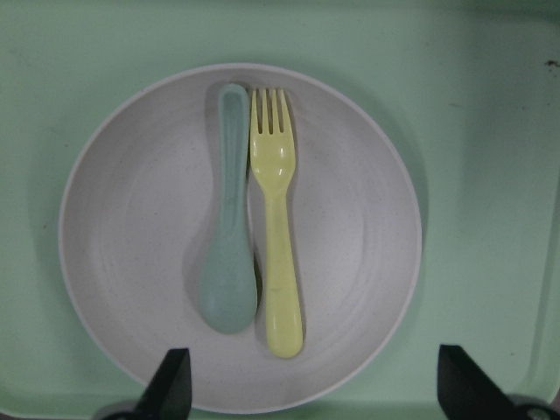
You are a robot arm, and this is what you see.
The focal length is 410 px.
> How far from the tips of my gripper is the fork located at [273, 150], in millimetres? Answer in JSON.
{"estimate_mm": 115}
> In this wrist-cam shot, is the plate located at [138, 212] on the left or the right side of the fingers? Answer in JSON.
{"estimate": "left"}
> If we only count the gripper's forward direction, how far is the plate from the fingertips, in millimetres? Answer in JSON.
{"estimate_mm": 83}
> Point the gripper at the plate: going by the camera picture, up or down? Answer in JSON.
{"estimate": "up"}
